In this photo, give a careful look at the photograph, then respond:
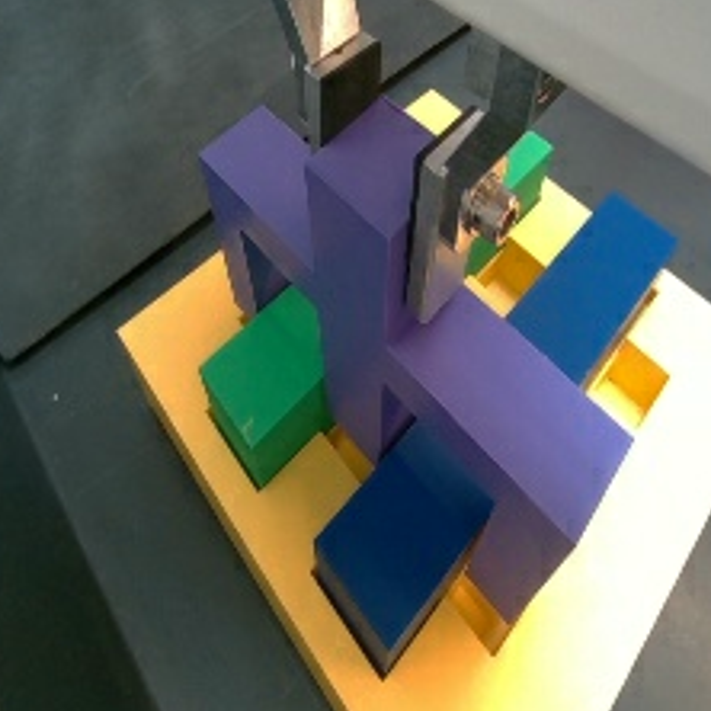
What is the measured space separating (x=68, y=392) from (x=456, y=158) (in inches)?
10.55

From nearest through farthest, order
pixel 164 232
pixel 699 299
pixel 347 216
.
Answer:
1. pixel 347 216
2. pixel 699 299
3. pixel 164 232

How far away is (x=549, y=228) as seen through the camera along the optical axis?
277 millimetres

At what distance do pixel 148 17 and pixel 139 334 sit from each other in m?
0.178

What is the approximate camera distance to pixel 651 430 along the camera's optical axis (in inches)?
8.75

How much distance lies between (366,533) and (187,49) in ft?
0.932

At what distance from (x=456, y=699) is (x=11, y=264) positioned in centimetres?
29.3

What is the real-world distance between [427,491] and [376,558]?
0.085ft

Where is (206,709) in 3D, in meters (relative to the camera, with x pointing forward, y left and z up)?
(0.219, 0.065, -0.116)

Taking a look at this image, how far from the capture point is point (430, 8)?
0.438 meters

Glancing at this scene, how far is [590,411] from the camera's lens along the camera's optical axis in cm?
13.7

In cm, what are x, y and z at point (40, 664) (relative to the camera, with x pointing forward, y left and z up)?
(17.9, 11.3, -8.3)

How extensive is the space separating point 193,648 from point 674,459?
0.730ft

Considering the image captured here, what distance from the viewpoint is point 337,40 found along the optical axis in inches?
5.12

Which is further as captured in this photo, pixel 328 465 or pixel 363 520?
pixel 328 465

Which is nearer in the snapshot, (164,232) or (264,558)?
(264,558)

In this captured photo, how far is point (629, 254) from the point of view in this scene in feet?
0.764

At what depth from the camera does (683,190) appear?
375mm

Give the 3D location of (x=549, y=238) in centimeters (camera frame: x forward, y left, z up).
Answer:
(27.5, -10.6, 4.8)

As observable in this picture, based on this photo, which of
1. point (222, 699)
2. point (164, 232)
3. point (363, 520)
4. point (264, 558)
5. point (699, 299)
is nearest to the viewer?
point (363, 520)

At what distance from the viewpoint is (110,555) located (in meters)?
0.249

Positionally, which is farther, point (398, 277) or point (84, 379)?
point (84, 379)

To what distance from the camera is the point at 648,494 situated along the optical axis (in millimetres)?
209
